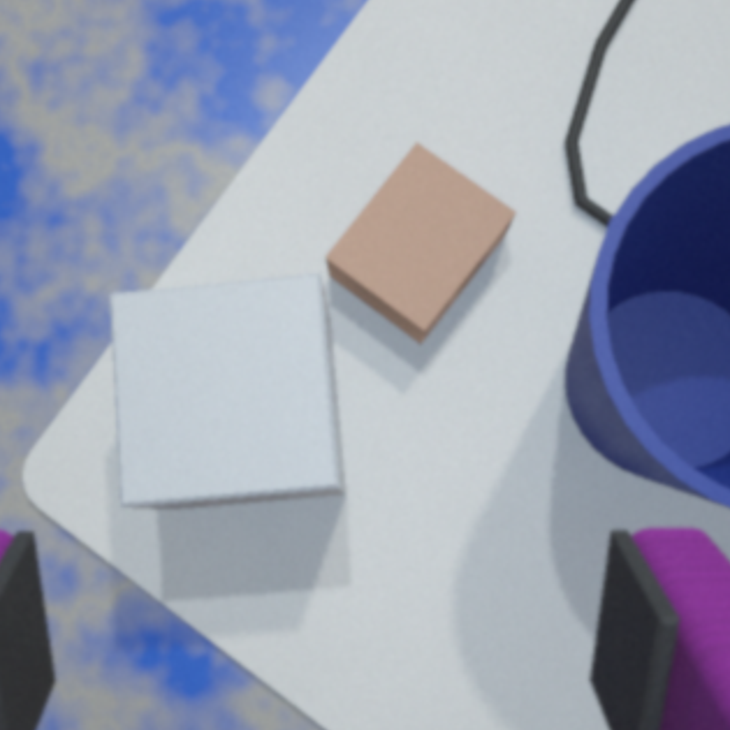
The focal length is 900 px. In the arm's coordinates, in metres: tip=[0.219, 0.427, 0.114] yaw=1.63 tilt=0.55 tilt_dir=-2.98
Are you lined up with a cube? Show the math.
Cube: at (225, 395)
Going straight down, the gripper lands at: (353, 559)
Offset right in the picture ≈ -0.027 m
Offset up in the picture ≈ 0.039 m
Picture right, in the arm's axes = (cos(yaw), sin(yaw)) = (cos(1.63), sin(1.63)) = (-0.059, 0.998)
Picture up, in the arm's axes = (-sin(yaw), cos(yaw)) = (-0.998, -0.059)
Move = offset right × picture right + offset up × picture up = -0.027 × (-0.059, 0.998) + 0.039 × (-0.998, -0.059) = (-0.037, -0.029) m
Goal = tip + move = (0.219, 0.427) + (-0.037, -0.029) = (0.182, 0.398) m
Distance to move = √((-0.037)² + (-0.029)²) = 0.047 m
Lined up (within 0.02 m)? 0.047 ≥ 0.02, so no
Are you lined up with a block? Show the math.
Block: at (418, 242)
Going straight down, the gripper lands at: (353, 559)
Offset right in the picture ≈ 0.018 m
Offset up in the picture ≈ 0.083 m
Picture right, in the arm's axes = (cos(yaw), sin(yaw)) = (cos(1.63), sin(1.63)) = (-0.059, 0.998)
Picture up, in the arm's axes = (-sin(yaw), cos(yaw)) = (-0.998, -0.059)
Move = offset right × picture right + offset up × picture up = 0.018 × (-0.059, 0.998) + 0.083 × (-0.998, -0.059) = (-0.084, 0.013) m
Goal = tip + move = (0.219, 0.427) + (-0.084, 0.013) = (0.135, 0.440) m
Distance to move = √((-0.084)² + 0.013²) = 0.085 m
Lined up (within 0.02 m)? 0.085 ≥ 0.02, so no
